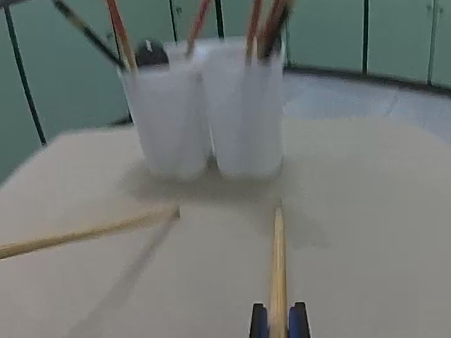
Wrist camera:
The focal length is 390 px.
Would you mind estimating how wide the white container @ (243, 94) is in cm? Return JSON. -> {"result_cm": 6.7}
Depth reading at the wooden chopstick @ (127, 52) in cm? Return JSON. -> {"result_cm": 29.0}
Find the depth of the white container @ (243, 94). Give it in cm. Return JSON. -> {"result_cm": 31.5}
